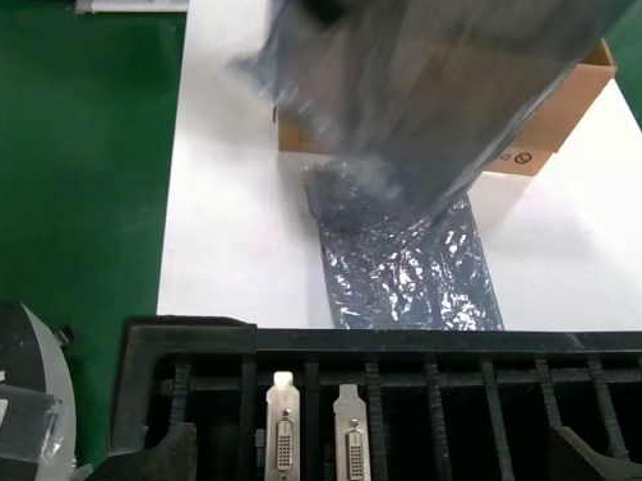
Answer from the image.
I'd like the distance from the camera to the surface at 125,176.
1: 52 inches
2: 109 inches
1
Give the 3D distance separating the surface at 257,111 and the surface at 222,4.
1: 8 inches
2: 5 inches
1
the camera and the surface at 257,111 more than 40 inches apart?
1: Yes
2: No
2
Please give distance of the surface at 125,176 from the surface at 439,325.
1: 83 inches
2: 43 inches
2
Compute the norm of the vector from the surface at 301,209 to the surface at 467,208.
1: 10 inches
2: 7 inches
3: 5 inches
2
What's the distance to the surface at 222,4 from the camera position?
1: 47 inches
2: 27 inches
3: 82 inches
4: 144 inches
2
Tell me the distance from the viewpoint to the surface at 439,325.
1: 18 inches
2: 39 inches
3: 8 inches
1
